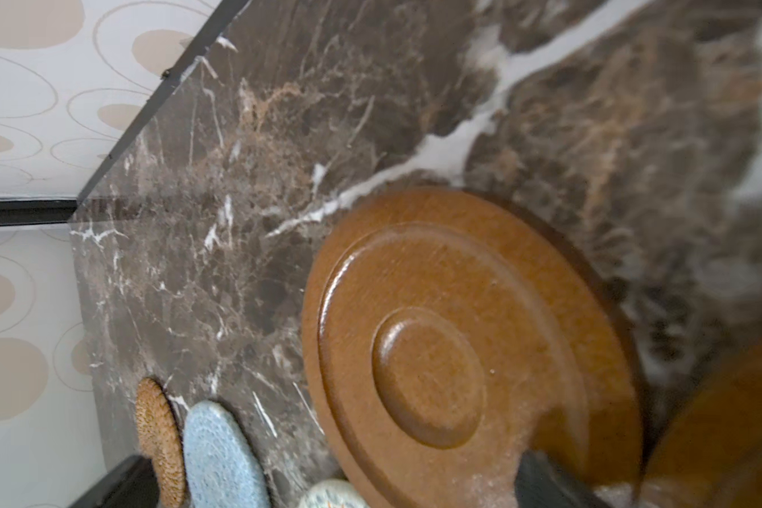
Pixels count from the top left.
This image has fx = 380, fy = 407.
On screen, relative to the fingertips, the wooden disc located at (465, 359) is higher.
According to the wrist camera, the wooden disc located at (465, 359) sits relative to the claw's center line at 1.6 cm up.
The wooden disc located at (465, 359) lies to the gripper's right.
